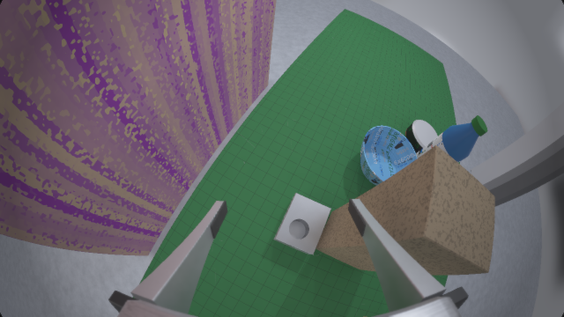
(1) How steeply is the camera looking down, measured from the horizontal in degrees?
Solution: approx. 64 degrees
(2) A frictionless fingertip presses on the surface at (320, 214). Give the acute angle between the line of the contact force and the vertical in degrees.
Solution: approx. 0 degrees
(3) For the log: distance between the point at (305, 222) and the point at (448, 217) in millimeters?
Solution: approx. 199 millimeters
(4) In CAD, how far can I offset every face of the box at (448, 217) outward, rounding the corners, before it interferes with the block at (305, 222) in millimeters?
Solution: approx. 5 millimeters
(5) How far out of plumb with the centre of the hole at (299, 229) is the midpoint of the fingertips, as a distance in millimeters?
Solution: approx. 35 millimeters
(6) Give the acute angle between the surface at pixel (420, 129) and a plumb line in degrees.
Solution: approx. 90 degrees
